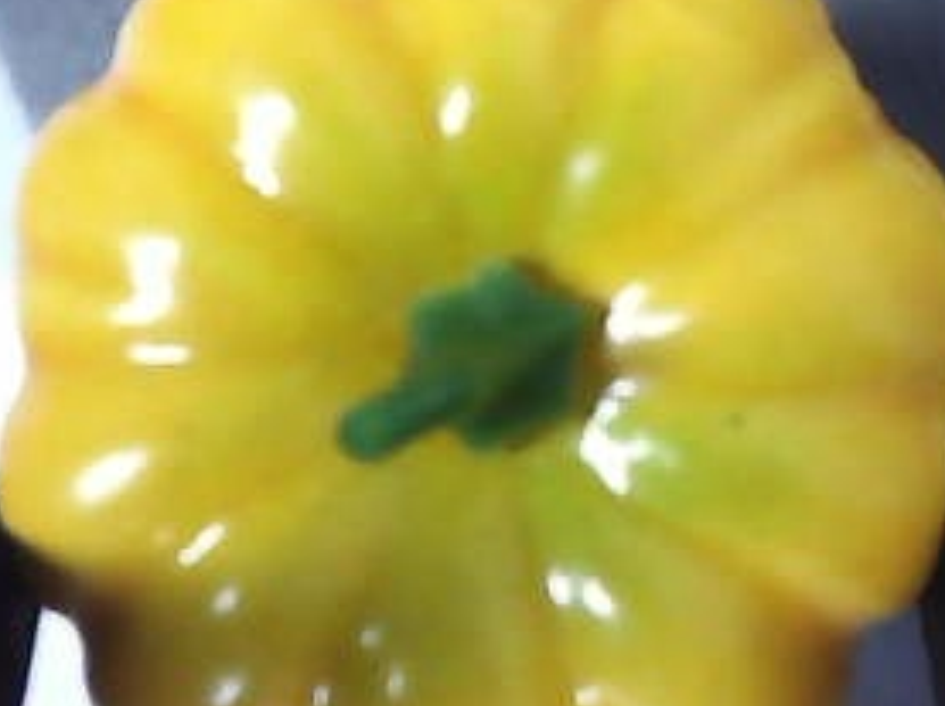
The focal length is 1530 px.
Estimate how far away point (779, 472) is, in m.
0.105
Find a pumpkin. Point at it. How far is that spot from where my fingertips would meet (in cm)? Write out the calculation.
Where the fingertips would meet: at (486, 504), depth ≈ 12.3 cm
Pumpkin: at (489, 363), depth ≈ 10.3 cm
Ahead = object depth − fingertip depth = 10.3 − 12.3 = -2.0 cm
Right of the fingertips ≈ 0.0 cm
Down from the fingertips ≈ -1.4 cm
Total distance = √(ahead² + right² + down²) = √((-2.0)² + 0.0² + (-1.4)²) = 2.4 cm
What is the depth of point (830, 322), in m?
0.104
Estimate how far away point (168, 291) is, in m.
0.105
